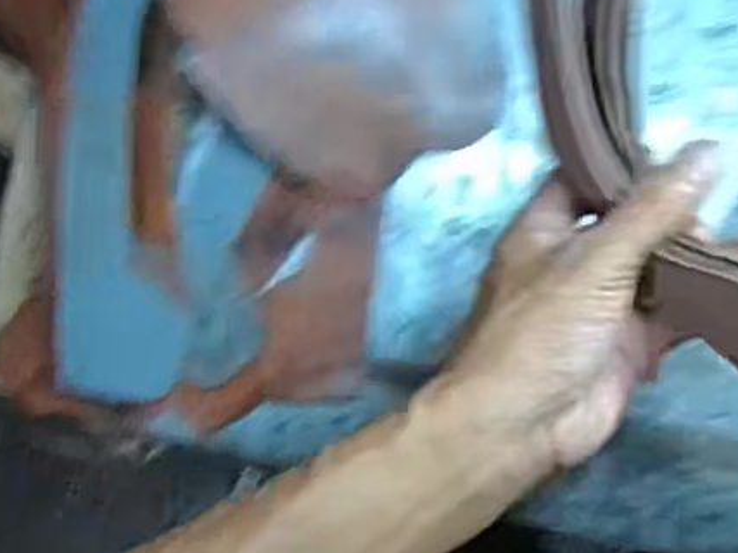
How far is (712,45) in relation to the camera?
0.491 metres

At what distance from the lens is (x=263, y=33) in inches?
19.42

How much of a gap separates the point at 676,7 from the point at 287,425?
27.0 centimetres

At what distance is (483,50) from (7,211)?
253mm

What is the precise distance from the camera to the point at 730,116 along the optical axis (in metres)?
0.483

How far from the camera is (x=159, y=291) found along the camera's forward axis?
0.476m

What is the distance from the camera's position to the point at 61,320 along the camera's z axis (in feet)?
1.541

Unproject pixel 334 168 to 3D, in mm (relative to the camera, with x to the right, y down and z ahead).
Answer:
(-18, -52, 492)

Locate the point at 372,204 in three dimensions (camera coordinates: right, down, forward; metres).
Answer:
(0.000, -0.034, 0.493)

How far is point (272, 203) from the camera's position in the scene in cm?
48.9

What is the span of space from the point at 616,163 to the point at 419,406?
0.116m

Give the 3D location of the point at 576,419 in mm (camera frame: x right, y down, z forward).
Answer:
(71, 50, 349)

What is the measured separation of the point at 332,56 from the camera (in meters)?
0.496

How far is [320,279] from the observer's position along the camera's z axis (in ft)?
1.601

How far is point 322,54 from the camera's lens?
0.495 meters

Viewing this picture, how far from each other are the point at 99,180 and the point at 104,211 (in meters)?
0.016

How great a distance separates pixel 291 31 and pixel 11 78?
5.50 inches

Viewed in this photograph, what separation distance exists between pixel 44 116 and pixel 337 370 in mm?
195
